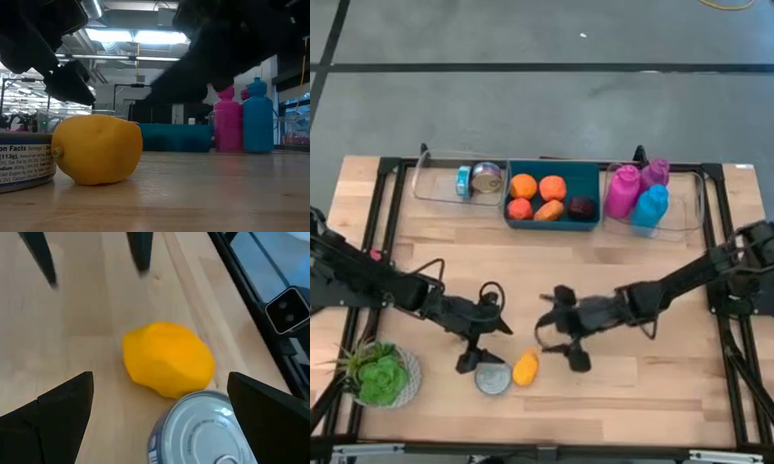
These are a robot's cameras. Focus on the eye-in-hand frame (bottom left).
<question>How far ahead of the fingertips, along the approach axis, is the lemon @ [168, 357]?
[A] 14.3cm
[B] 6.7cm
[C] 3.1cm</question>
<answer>[B]</answer>
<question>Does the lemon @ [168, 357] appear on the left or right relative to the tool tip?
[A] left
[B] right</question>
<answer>[B]</answer>
